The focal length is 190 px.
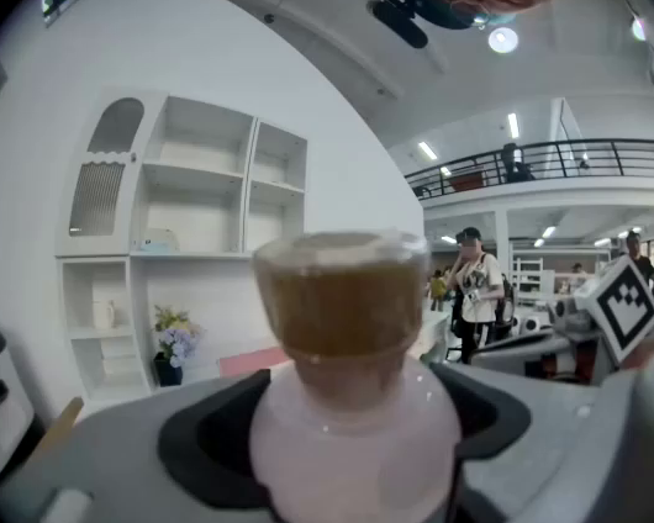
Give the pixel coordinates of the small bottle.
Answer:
[353, 453]

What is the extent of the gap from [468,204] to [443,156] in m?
1.20

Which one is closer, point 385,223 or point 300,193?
point 300,193

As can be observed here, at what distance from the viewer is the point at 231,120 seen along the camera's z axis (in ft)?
2.28

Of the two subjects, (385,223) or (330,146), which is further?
(385,223)

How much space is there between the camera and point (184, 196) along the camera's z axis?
2.442 feet

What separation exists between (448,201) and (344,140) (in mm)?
3330

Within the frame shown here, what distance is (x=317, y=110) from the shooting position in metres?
1.25

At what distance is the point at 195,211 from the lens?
30.77 inches

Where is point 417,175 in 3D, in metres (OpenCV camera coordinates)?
(2.081, -2.054, 3.910)

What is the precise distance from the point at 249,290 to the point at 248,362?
0.37 meters

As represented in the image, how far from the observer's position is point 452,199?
3.51 m

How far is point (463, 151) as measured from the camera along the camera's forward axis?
3.11 metres

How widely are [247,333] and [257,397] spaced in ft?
3.31

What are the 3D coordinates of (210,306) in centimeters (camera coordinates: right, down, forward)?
(-58.1, 21.3, 83.3)

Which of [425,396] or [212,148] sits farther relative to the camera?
[212,148]

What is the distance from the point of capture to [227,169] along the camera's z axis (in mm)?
855

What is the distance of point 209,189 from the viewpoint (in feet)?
2.58
